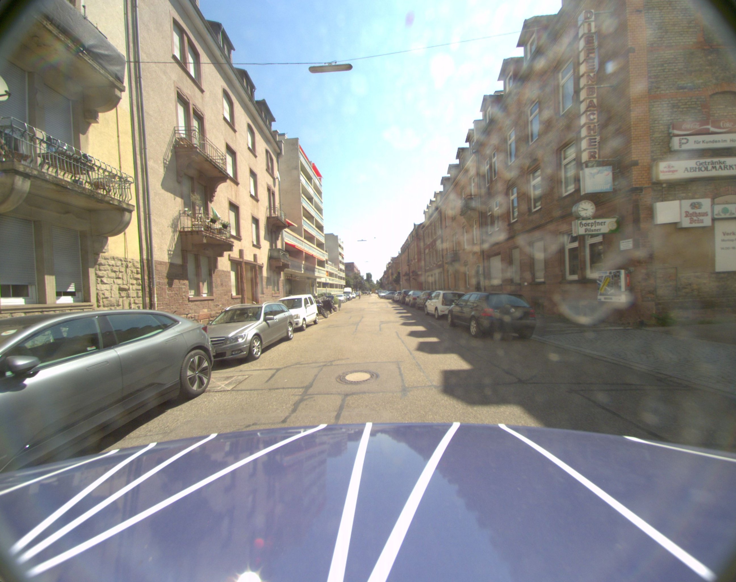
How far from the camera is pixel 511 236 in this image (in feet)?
49.3

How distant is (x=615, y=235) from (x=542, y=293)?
4.69 m

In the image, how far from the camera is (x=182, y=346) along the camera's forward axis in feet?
13.3

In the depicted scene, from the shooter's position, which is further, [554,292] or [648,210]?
[554,292]

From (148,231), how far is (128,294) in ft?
7.99

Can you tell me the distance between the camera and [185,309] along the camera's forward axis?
440 inches

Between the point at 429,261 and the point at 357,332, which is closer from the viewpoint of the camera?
the point at 357,332

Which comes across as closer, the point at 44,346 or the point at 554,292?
the point at 44,346

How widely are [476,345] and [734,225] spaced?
28.0ft

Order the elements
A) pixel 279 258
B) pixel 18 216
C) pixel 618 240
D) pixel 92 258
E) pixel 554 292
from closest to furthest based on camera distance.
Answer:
pixel 18 216 < pixel 92 258 < pixel 618 240 < pixel 554 292 < pixel 279 258

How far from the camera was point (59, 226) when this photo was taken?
6674 mm

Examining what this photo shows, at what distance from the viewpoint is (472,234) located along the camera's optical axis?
69.2 ft

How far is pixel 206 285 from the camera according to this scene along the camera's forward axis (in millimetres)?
13002

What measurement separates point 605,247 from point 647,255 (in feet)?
3.86

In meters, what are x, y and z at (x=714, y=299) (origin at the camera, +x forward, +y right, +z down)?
(7.81, 10.43, 0.16)

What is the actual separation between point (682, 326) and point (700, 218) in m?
3.24

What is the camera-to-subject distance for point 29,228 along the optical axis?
6.22m

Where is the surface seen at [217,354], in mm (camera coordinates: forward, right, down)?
(5861, -3435, 1363)

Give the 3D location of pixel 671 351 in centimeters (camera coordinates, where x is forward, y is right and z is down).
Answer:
(611, 714, 135)

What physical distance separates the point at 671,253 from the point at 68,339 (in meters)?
13.4

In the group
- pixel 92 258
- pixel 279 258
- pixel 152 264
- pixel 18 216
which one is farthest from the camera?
pixel 279 258

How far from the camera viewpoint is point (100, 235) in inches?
290

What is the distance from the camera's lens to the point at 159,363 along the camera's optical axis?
3.51 meters
